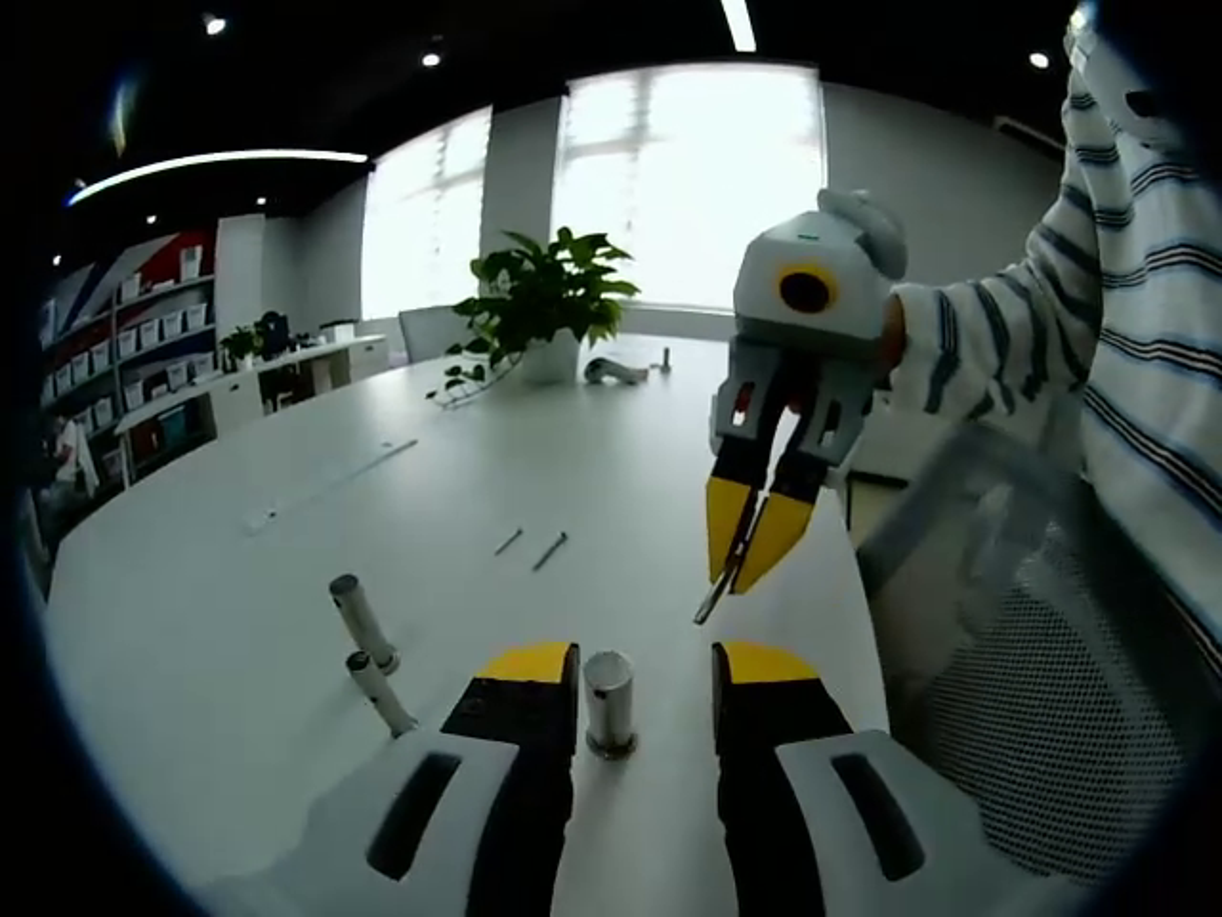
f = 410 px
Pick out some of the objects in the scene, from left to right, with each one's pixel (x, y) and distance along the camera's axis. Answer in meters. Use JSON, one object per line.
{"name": "metal cylinder", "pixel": [346, 591], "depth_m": 0.163}
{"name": "metal cylinder", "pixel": [361, 669], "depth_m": 0.125}
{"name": "green potted plant", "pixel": [535, 306], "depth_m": 0.793}
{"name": "metal cylinder", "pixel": [608, 675], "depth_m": 0.142}

